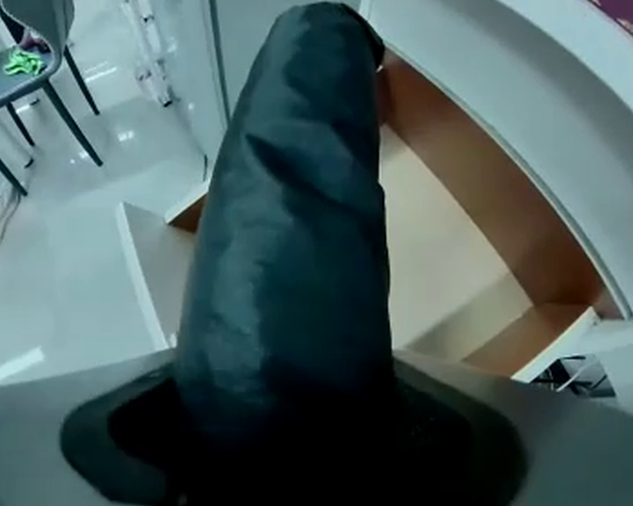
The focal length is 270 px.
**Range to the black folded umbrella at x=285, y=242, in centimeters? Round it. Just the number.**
8

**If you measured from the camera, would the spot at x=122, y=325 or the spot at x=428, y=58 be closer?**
spot at x=428, y=58

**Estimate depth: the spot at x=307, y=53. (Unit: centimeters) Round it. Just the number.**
10

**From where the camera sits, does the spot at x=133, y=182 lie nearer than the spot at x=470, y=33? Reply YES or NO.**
NO

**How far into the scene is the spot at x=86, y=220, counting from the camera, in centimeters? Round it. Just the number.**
75

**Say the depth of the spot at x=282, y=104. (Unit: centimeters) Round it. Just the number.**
9

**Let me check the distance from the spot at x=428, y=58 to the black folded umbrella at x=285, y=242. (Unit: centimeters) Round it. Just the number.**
19

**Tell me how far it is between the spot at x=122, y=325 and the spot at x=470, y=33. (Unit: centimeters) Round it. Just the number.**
91

